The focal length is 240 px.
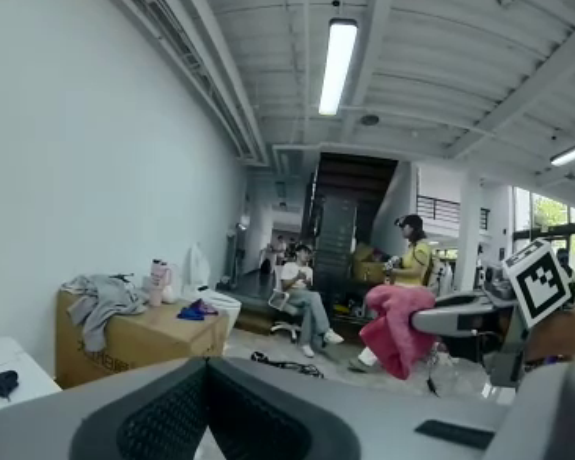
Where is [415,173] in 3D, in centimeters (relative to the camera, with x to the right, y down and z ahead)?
(199.8, -85.8, 370.2)

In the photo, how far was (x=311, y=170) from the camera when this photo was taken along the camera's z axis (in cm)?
469.6

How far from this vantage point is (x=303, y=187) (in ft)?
16.54

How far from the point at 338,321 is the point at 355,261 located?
91.7cm

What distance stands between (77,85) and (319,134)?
3221 millimetres

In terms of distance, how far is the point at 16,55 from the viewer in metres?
0.43

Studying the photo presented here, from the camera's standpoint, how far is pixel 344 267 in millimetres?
3613

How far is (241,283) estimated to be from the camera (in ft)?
13.60

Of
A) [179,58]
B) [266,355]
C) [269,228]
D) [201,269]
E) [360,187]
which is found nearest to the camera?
[179,58]

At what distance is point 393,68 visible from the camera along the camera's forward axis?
2.18m

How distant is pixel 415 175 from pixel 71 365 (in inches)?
177.25

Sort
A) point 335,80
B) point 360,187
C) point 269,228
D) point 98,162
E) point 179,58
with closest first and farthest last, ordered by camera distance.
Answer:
1. point 98,162
2. point 179,58
3. point 335,80
4. point 360,187
5. point 269,228

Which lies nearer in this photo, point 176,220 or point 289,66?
point 176,220

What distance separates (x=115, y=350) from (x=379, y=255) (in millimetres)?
3427

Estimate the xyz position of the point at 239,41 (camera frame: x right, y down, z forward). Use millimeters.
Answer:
(-323, -1779, 1907)

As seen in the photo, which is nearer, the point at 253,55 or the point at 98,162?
the point at 98,162

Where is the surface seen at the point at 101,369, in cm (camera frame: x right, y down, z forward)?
(-80.2, 65.7, 74.5)

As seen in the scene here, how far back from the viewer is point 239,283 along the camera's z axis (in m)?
4.10

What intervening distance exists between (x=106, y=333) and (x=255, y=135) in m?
2.92

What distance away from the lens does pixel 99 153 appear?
1037 millimetres

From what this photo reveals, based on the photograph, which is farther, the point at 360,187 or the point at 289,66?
the point at 360,187

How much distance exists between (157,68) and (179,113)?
47.7 cm

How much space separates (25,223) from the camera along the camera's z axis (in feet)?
2.04
